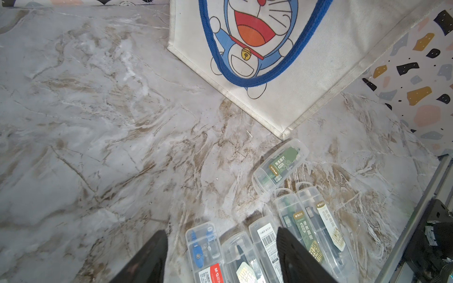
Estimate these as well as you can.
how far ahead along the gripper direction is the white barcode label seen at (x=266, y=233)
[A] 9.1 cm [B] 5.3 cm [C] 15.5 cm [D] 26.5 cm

A

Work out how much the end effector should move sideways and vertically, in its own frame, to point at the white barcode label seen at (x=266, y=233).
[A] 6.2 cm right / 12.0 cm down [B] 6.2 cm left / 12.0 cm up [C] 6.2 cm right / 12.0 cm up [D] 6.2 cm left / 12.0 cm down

A

